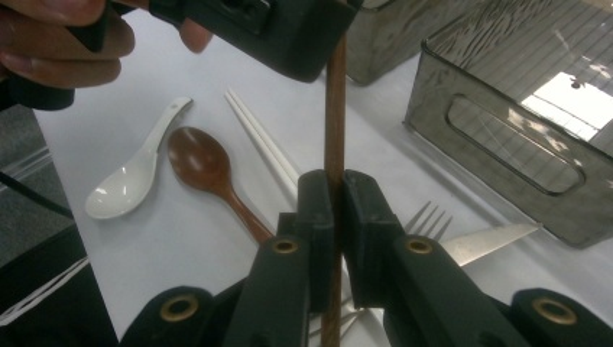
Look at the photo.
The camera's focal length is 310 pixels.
the spot at (174, 188) camera range:
25.3 cm.
the chopstick at (334, 109) vs the spot at (576, 106) farther:
The spot at (576, 106).
depth order the spot at (260, 20) vs the spot at (353, 64) - farther:
The spot at (353, 64).
the spot at (398, 19) range from camera:
24.5 cm.
the spot at (605, 136) camera distance:
23.5 cm.
estimated 3D distance, the chopstick at (334, 109) to the spot at (237, 20):
3.3 cm.
